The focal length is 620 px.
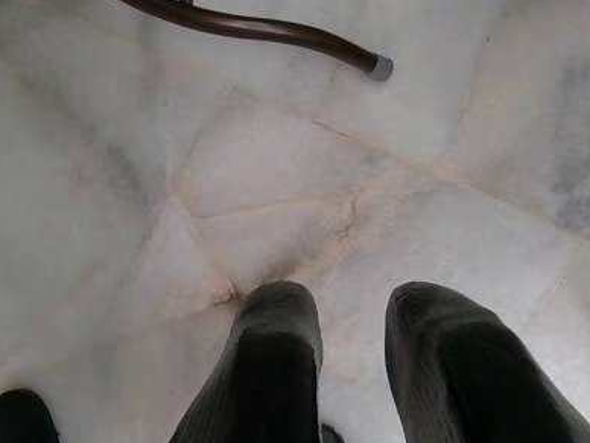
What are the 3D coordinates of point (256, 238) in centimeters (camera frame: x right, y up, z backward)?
(-4.3, -1.9, -68.1)

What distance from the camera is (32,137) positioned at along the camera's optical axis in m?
0.72

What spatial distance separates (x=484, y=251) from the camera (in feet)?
2.20

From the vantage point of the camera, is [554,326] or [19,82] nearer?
[554,326]

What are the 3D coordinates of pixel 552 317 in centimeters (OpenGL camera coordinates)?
(27.0, -10.2, -65.5)

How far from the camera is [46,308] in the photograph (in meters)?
0.68

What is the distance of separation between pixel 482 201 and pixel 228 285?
0.954 feet

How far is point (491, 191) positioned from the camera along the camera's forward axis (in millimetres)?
684

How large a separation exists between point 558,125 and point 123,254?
1.649ft

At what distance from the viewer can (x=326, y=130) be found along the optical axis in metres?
0.71

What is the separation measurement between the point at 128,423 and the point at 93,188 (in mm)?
268

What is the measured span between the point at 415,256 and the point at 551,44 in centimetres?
28.8

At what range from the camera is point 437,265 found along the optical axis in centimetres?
66.8

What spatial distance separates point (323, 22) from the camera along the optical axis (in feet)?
2.42

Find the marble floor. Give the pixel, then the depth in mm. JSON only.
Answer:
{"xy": [79, 203], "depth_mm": 700}

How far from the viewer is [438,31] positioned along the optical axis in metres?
0.73

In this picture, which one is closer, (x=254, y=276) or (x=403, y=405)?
(x=403, y=405)

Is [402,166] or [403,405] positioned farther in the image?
[402,166]
